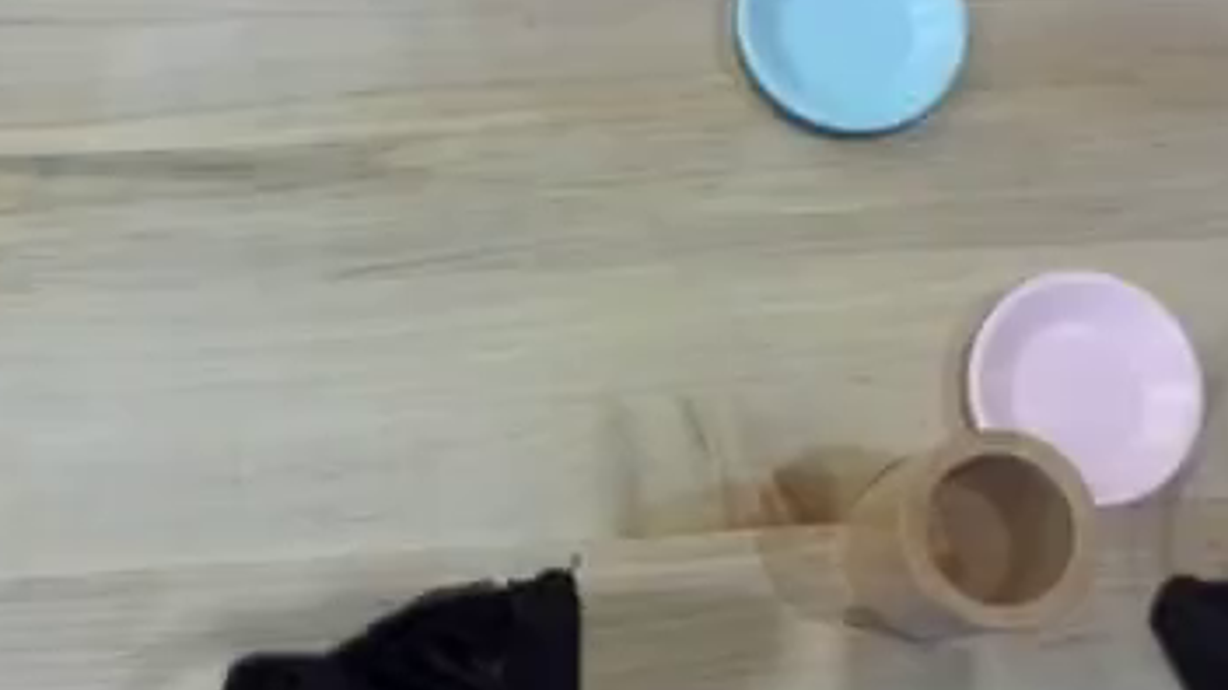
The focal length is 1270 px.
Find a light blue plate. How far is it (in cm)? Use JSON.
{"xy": [851, 5], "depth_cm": 44.0}
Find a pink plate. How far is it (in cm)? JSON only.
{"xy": [1086, 376], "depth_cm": 42.6}
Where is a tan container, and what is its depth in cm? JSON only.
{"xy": [967, 548], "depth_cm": 37.9}
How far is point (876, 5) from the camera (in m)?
0.441
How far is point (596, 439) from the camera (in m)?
0.415
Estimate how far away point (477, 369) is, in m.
0.415
